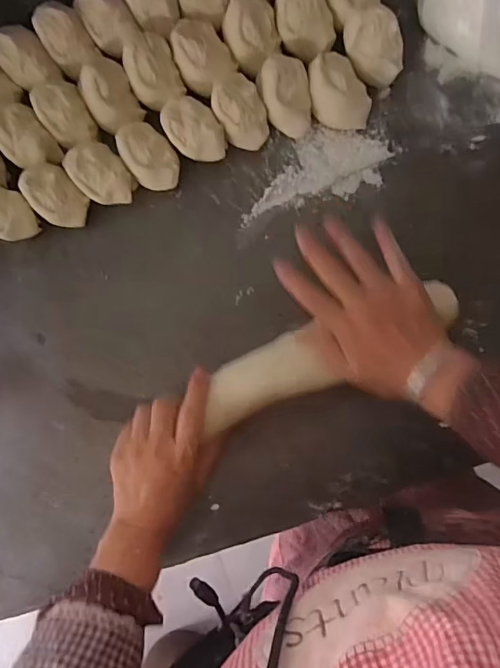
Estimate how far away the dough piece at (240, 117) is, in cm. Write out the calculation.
Endpoints: (225, 79), (259, 148)
Actual span ≈ 7.7 cm
Span in pixels = √((259 − 225)² + (148 − 79)²) = 77 px
Focal length ≈ 470 px
Depth = focal length × actual span ÷ span in pixels = 470 × 7.7 ÷ 77 = 47.0 cm
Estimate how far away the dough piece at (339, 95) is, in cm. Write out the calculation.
Endpoints: (336, 52), (336, 130)
Actual span ≈ 7.8 cm
Span in pixels = 130 − 52 = 78 px
Depth = focal length × actual span ÷ span in pixels = 470 × 7.8 ÷ 78 = 47.0 cm
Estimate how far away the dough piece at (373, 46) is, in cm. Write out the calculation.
Endpoints: (378, 3), (378, 89)
Actual span ≈ 8.4 cm
Span in pixels = 89 − 3 = 86 px
Depth = focal length × actual span ÷ span in pixels = 470 × 8.4 ÷ 86 = 45.9 cm
